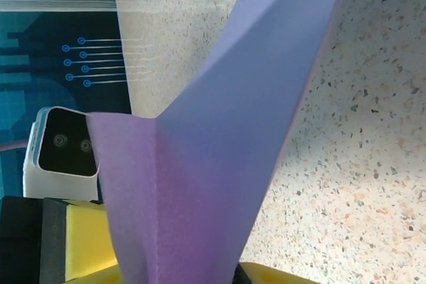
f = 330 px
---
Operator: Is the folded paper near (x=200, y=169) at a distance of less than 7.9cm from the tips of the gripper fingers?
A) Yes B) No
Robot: A) Yes
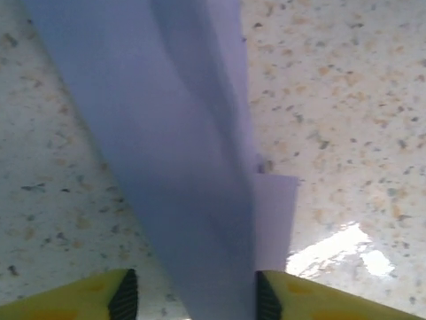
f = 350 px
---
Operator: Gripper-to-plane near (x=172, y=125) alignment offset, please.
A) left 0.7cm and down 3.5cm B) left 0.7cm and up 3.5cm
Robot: B) left 0.7cm and up 3.5cm
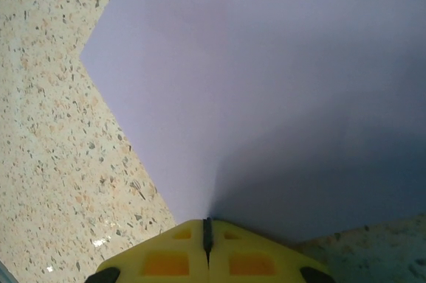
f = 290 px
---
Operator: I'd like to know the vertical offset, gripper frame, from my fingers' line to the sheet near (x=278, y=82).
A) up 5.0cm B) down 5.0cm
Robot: A) up 5.0cm
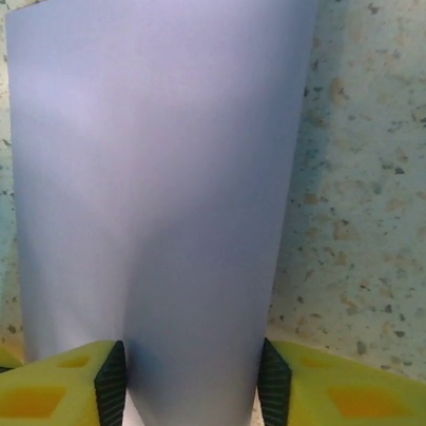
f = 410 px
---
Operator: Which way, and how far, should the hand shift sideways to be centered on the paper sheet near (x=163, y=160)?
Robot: Left 0.7cm.
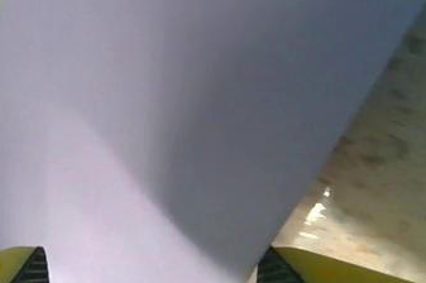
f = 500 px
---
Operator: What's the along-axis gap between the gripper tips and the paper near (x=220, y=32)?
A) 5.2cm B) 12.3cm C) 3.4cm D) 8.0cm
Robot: C) 3.4cm
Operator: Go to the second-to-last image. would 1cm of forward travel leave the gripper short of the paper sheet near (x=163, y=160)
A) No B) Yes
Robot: B) Yes
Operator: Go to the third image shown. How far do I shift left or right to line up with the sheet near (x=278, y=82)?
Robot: Right 1.8cm.
